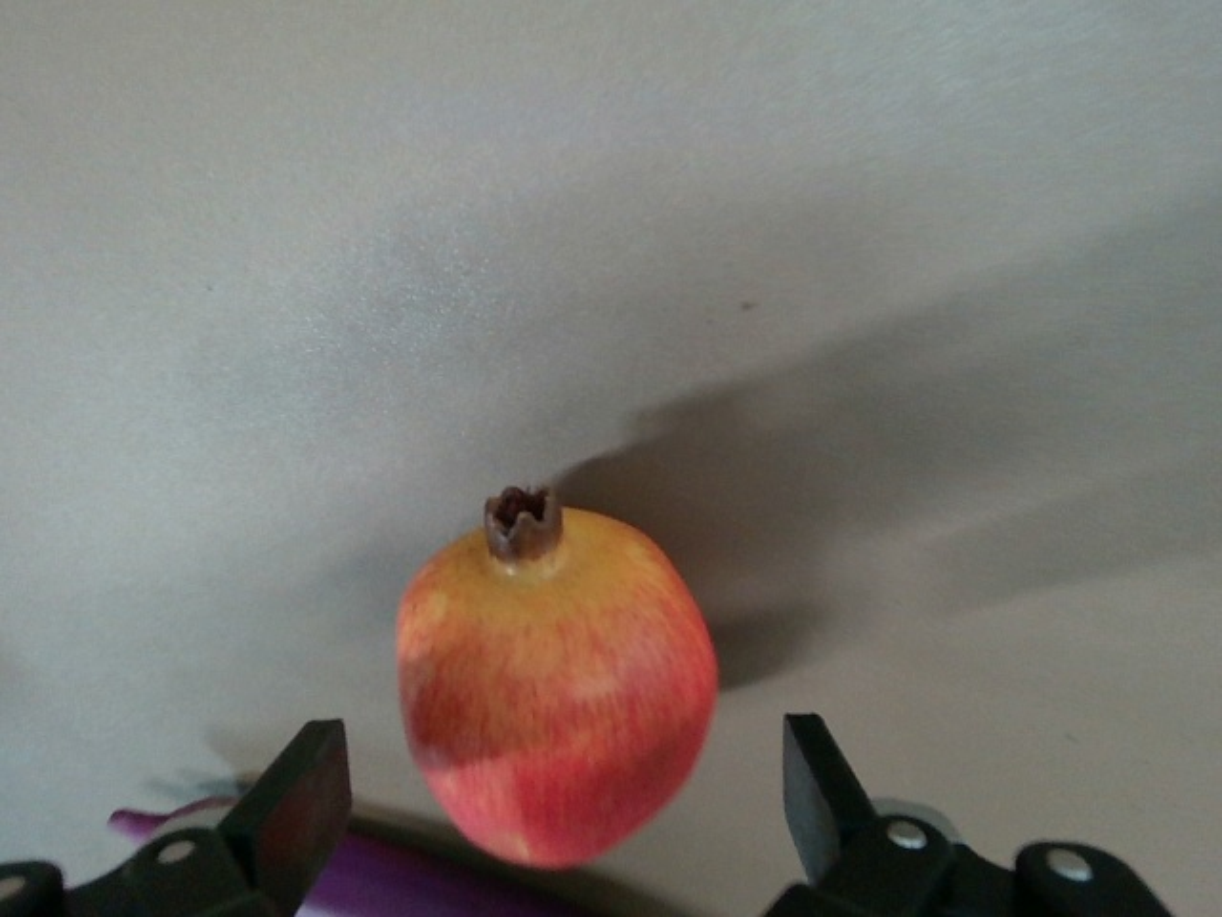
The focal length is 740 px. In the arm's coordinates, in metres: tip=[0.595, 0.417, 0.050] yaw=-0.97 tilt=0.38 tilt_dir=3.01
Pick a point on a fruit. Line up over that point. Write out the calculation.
Fruit: at (552, 677)
Where the gripper would land: (567, 730)
Gap right in the image ≈ 0.002 m
Gap up in the image ≈ 0.026 m
Image right, in the arm's axes = (cos(yaw), sin(yaw)) = (cos(-0.97), sin(-0.97)) = (0.565, -0.825)
Image up, in the arm's axes = (-sin(yaw), cos(yaw)) = (0.825, 0.565)
Move = gap right · image right + gap up · image up = 0.002 · (0.565, -0.825) + 0.026 · (0.825, 0.565) = (0.023, 0.013) m
New position = tip + move = (0.595, 0.417) + (0.023, 0.013) = (0.618, 0.430) m
Length of the move = √(0.023² + 0.013²) = 0.026 m
Already lined up (within 0.02 m)? 0.026 ≥ 0.02, so no
